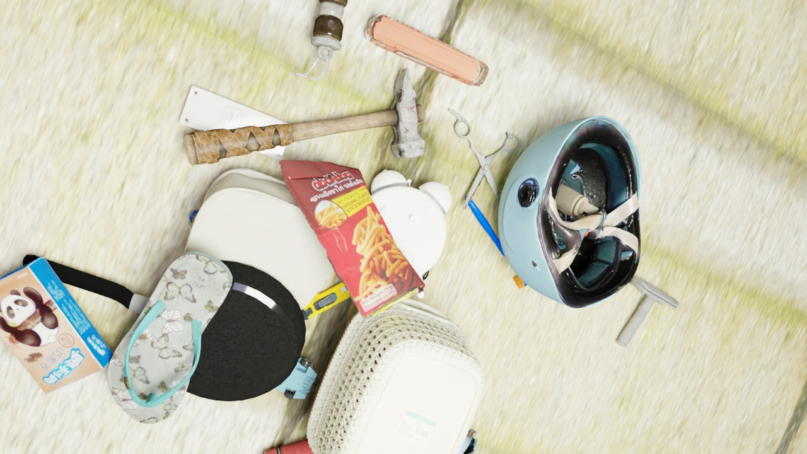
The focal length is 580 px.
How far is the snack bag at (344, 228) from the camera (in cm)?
71.0
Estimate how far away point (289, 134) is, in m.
0.74
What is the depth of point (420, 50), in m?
0.77
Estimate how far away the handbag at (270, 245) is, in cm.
76.2
